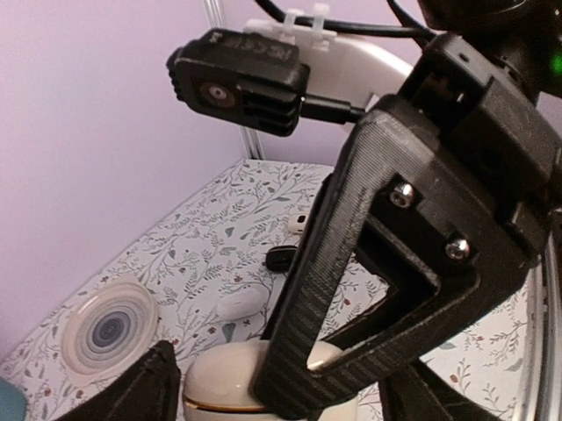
Give me the depth of the point at [352, 262]. Report lengths in cm. No need to be exact. Answer in JSON.
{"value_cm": 42}

Give me the depth of the point at [141, 77]. Report lengths in cm. No need to be exact. Answer in JSON.
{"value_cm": 55}

Give me the depth of the point at [274, 232]. Report lengths in cm. No need to be exact. Answer in JSON.
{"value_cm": 53}

Give me the depth of the point at [512, 59]. Report lengths in cm. No need to be exact. Answer in JSON.
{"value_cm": 9}

